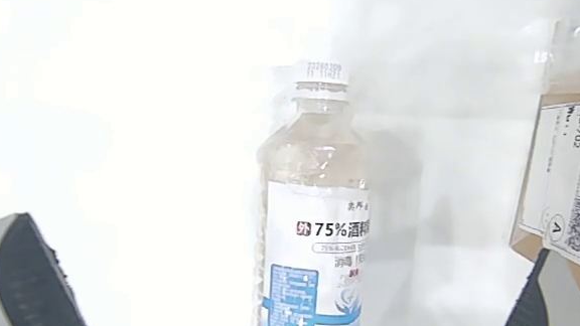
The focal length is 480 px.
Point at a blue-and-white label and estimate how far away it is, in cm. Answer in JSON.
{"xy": [314, 235], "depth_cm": 24.6}
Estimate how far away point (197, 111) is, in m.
0.30
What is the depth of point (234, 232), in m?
0.32
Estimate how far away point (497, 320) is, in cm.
32.6
